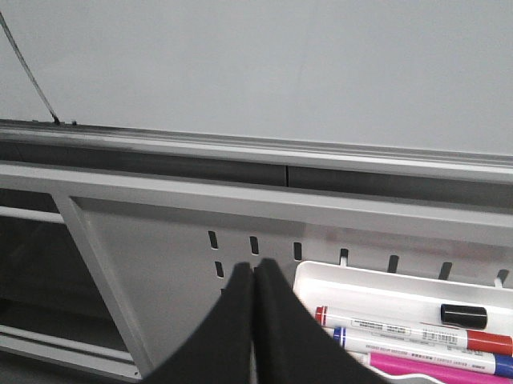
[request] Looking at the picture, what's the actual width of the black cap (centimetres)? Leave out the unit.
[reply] 1.7
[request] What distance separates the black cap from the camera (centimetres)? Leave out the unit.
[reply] 31.7
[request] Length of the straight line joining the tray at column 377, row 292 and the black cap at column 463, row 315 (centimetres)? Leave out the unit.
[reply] 6.8
